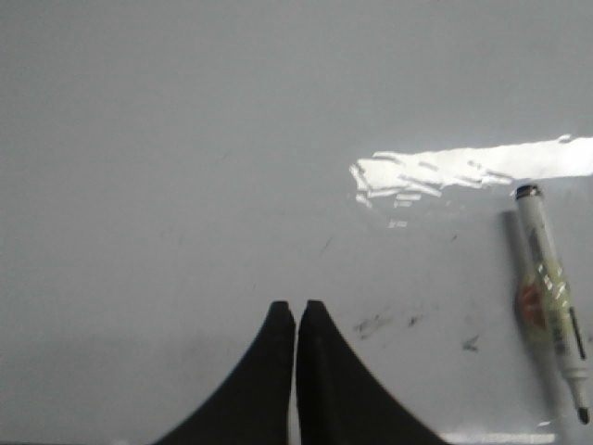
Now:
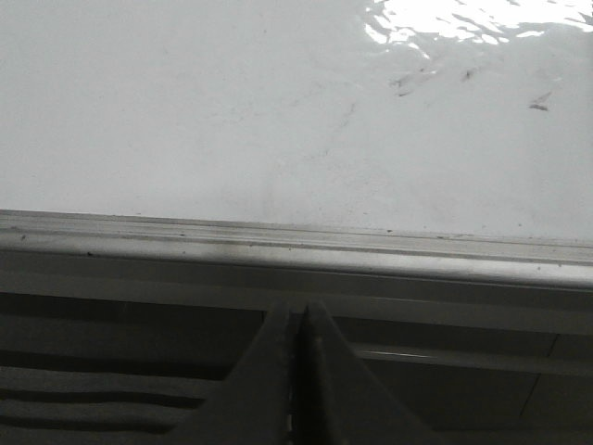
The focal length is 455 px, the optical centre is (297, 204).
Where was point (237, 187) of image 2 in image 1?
hidden
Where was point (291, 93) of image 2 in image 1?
hidden
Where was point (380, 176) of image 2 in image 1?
hidden
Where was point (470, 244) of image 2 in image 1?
out of view
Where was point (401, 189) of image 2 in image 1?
hidden
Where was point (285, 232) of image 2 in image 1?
out of view
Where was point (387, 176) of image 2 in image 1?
hidden
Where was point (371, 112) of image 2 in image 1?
hidden
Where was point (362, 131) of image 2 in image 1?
hidden
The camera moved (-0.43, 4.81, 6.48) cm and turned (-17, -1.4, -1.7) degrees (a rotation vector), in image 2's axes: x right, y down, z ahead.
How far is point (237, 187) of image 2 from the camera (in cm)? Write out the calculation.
Same point in image 1: hidden, so can't triangulate
Depth by eye ~ 21.5 cm
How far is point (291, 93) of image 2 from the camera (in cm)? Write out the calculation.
Same point in image 1: hidden, so can't triangulate
Depth by eye ~ 21.7 cm
